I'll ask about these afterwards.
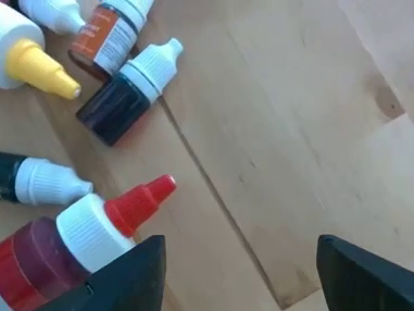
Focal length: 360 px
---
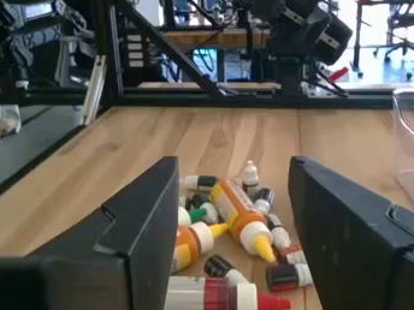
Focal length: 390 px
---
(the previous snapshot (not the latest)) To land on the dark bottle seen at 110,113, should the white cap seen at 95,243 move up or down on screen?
up
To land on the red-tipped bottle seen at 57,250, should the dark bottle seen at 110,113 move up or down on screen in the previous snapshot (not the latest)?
down
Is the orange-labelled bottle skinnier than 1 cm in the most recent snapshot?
no
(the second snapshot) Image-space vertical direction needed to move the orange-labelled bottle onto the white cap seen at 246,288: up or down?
down
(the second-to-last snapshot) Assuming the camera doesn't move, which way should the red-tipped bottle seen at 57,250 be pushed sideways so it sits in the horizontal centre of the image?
right
